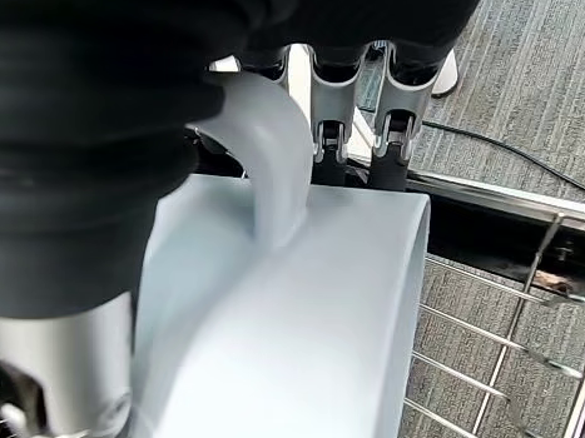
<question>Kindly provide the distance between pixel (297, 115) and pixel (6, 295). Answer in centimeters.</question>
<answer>That's roughly 6.1 centimeters.</answer>
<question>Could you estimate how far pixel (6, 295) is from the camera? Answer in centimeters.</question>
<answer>Close to 5.6 centimeters.</answer>
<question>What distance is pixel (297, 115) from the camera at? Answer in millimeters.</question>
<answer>Pixel (297, 115) sits about 86 millimeters away.</answer>
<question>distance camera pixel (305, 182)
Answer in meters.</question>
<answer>0.095 meters.</answer>
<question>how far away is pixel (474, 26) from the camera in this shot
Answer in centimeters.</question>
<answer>72.5 centimeters from the camera.</answer>
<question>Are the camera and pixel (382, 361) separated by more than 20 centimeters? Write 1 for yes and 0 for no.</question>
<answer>0</answer>
